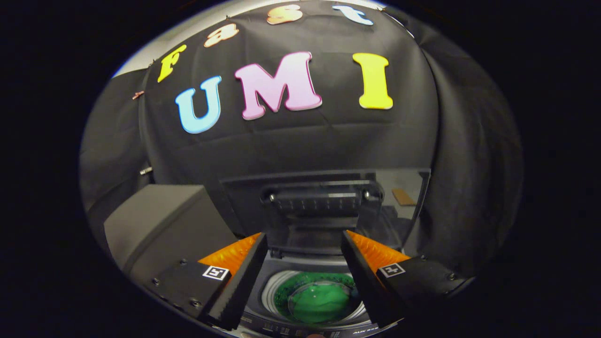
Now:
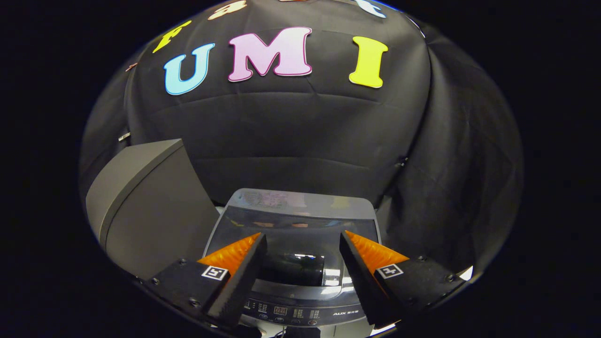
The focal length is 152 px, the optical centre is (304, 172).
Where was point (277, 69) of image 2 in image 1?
[288, 103]
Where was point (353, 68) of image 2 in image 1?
[361, 90]
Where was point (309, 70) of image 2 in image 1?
[319, 101]
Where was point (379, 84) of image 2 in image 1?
[390, 104]
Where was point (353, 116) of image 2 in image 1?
[371, 142]
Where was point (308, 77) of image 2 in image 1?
[320, 109]
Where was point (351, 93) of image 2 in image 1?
[364, 118]
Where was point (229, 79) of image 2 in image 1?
[244, 117]
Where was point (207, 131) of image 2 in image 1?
[229, 170]
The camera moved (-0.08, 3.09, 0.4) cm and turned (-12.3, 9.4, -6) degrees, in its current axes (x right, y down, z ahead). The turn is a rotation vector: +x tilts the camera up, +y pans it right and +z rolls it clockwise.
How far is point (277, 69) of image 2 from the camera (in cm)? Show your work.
Same point in image 1: (288, 103)
Lens distortion: too large to triangulate
Estimated depth ≈ 48.7 cm
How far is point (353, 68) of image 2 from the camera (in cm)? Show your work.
Same point in image 1: (361, 90)
Lens distortion: too large to triangulate
Estimated depth ≈ 47.6 cm
